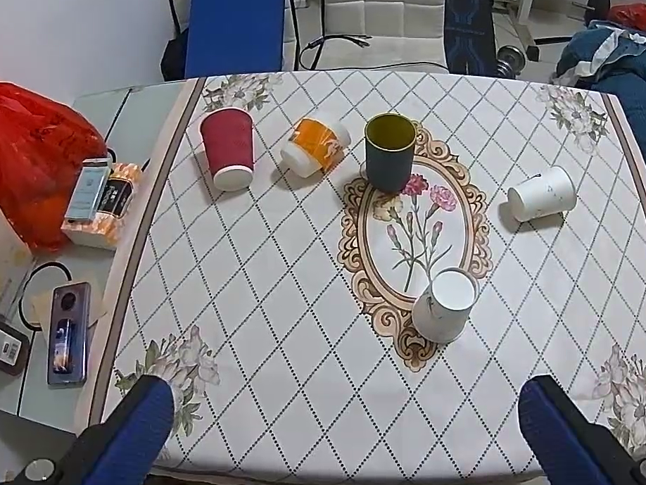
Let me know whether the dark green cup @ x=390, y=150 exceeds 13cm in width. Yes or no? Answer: No.
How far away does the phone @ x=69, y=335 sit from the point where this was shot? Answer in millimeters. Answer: 527mm.
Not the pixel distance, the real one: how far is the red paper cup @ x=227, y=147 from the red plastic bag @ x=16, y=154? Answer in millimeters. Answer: 346mm.
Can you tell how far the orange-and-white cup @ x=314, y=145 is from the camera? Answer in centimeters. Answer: 59.9cm.
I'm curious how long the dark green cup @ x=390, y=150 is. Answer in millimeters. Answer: 115mm.
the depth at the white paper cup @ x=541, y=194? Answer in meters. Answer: 0.552m.
